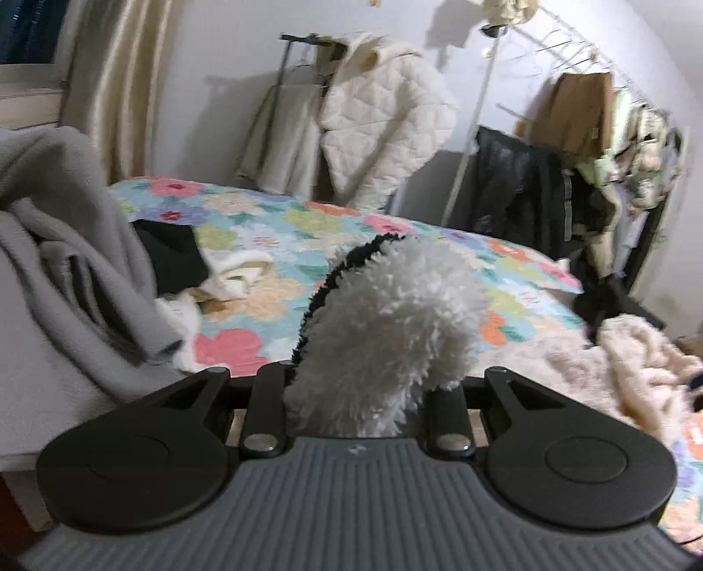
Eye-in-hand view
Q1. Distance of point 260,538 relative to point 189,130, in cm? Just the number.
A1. 155.4

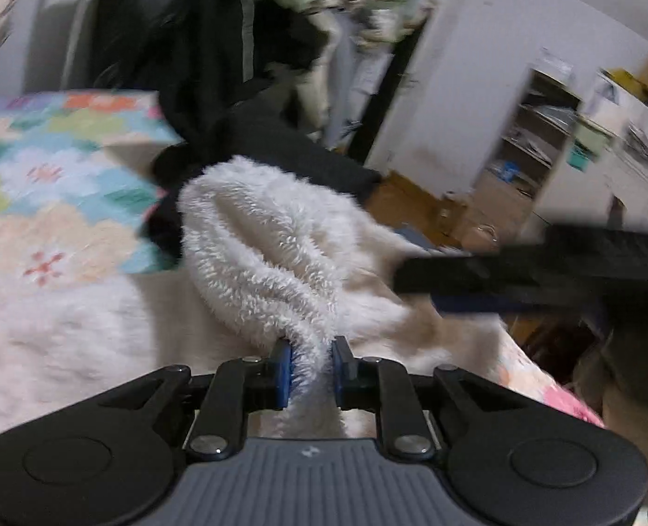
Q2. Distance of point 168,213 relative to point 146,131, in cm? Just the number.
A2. 31.0

